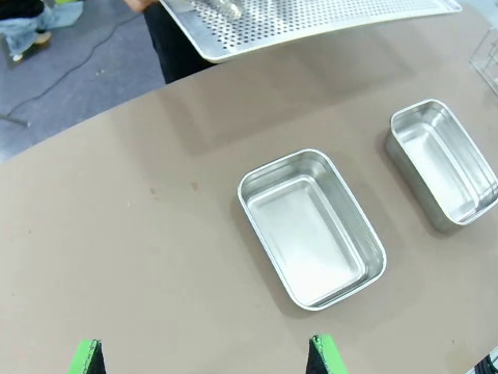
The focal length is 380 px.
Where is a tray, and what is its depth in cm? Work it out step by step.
Location: (324, 248)
Endpoints: (267, 251), (357, 202)
Size in pixels = √((357 - 267)² + (251 - 202)²) = 102 px
Actual size ≈ 13.0 cm
Distance from the camera = focal length · actual size / size in pixels = 380 · 13.0 / 102 = 48.4 cm
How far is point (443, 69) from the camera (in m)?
0.54
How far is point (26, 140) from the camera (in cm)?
164.9
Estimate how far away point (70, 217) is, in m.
0.52
